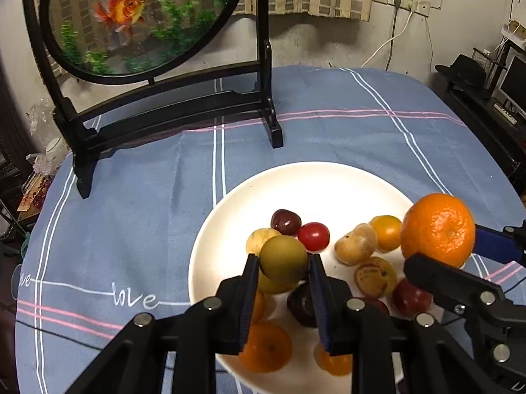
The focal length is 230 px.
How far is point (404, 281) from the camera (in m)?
0.19
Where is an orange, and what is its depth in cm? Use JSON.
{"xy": [437, 229], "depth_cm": 9.2}
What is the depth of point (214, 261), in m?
0.21
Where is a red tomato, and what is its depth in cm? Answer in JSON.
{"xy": [313, 234], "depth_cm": 22.0}
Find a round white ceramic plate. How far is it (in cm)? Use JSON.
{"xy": [340, 197], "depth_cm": 26.7}
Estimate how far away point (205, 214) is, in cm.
26.7
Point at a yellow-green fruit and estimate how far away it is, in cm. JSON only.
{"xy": [283, 257], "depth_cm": 10.8}
